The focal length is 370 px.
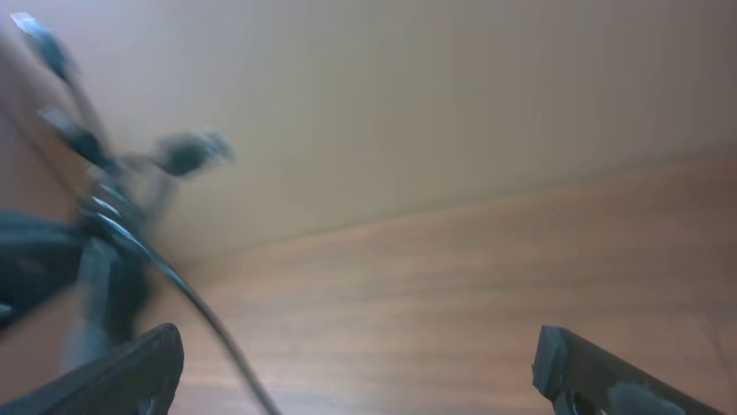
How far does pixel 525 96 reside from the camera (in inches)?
22.34

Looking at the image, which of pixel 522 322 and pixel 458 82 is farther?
pixel 458 82

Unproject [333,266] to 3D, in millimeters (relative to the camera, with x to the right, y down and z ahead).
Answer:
(-57, 110, 687)

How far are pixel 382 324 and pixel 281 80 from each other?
47.8cm

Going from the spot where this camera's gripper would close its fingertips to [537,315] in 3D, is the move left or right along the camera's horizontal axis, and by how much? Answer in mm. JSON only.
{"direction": "right", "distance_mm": 187}

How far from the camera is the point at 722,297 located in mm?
333

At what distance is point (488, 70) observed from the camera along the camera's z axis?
56.8 cm

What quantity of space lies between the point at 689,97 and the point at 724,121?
5.8 centimetres

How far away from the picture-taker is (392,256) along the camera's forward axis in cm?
63.1

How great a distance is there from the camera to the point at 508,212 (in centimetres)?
60.2

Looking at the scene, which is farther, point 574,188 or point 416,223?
point 416,223

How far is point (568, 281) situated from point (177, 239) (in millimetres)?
963

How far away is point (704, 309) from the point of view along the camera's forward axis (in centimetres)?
33.1

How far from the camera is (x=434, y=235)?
2.080ft

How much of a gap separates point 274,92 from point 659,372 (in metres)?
0.68

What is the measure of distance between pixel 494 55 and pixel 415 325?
40.6 centimetres

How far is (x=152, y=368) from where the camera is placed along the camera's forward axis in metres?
0.08

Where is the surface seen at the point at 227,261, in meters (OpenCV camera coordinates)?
(-0.346, 0.137, 0.940)

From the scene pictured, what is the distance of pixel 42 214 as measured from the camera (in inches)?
33.13

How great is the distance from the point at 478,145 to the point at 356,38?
0.27 m

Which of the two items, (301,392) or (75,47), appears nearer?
(301,392)

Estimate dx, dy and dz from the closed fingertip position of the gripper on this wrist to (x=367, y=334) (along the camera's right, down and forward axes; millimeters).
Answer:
(5, 132, 391)

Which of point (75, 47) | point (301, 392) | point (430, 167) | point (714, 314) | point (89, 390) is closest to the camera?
point (89, 390)

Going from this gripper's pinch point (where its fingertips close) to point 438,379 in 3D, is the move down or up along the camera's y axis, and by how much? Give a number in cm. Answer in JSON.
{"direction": "down", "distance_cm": 14.3}

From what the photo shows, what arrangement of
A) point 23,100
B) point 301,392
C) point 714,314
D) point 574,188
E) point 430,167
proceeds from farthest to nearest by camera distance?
point 23,100 → point 430,167 → point 574,188 → point 301,392 → point 714,314

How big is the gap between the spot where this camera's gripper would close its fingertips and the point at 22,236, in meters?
0.22

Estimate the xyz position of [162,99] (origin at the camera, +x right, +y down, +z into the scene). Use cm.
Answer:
(-44.1, -23.4, 81.1)
